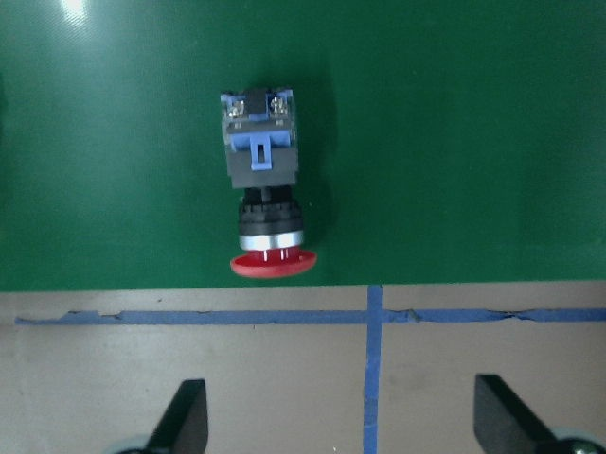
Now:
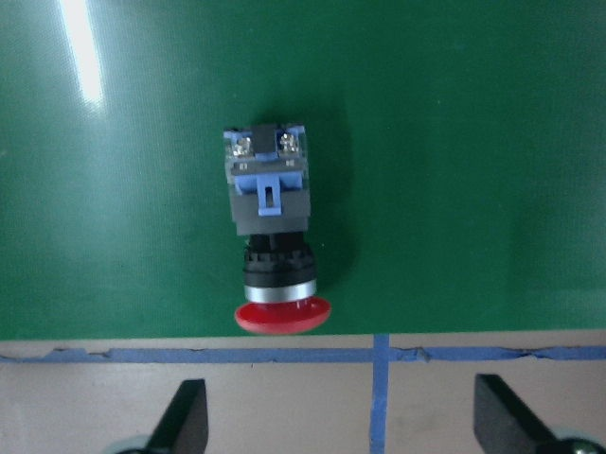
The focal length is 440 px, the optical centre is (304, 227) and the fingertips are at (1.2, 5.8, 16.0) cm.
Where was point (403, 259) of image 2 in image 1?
[390, 215]
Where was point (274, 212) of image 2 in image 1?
[265, 167]
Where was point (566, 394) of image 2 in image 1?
[547, 355]
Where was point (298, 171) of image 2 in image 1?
[287, 130]
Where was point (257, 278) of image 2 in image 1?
[249, 227]
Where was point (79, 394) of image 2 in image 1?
[91, 355]
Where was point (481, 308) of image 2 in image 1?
[472, 260]
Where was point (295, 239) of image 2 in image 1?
[284, 192]
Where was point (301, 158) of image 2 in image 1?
[289, 119]
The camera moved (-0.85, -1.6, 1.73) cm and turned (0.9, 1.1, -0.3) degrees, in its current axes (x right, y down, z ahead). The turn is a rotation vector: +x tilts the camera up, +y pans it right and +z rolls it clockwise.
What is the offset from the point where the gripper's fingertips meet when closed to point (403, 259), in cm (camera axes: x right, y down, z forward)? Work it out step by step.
Match in image 1: (390, 215)
Lens distortion: small
Without the rotation = (390, 215) rotated by (-0.9, -1.1, 0.3) degrees = (381, 222)
Parallax in y = 222 − 259 = -37 px
Pixels from centre = 222 − 227 = -5 px
Depth = (focal length × move down − pixels from centre × move ahead) / parallax = (440 × (-1.6) − (-5) × 1.73) / (-37) = (-704 − (-8.65)) / (-37) = -695.35 / (-37) = 18.8 cm
Right of the camera = (x − centre x) × depth / focal length = (403 − 304) × 18.8 / 440 = 4.2 cm
Down from the camera = (y − centre y) × depth / focal length = (259 − 227) × 18.8 / 440 = 1.4 cm
From the fingertips = (right, down, depth) − fingertips = (4.2, 1.4, 18.8) − (1.2, 5.8, 16.0) = (3.0, -4.4, 2.8) cm
Would the fingertips close on that exact spot? no
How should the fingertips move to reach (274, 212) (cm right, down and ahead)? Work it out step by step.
Match in image 1: (265, 167)
Lens distortion: small
Without the rotation = (265, 167) rotated by (-0.9, -1.1, 0.3) degrees = (257, 174)
Parallax in y = 174 − 212 = -38 px
Pixels from centre = 174 − 227 = -53 px
Depth = (focal length × move down − pixels from centre × move ahead) / parallax = (440 × (-1.6) − (-53) × 1.73) / (-38) = (-704 − (-91.69)) / (-38) = -612.31 / (-38) = 16.1 cm
Right of the camera = (x − centre x) × depth / focal length = (274 − 304) × 16.1 / 440 = -1.1 cm
Down from the camera = (y − centre y) × depth / focal length = (212 − 227) × 16.1 / 440 = -0.5 cm
From the fingertips = (right, down, depth) − fingertips = (-1.1, -0.5, 16.1) − (1.2, 5.8, 16.0) = (-2.3, -6.3, 0.1) cm
Would the fingertips close on that exact spot? no
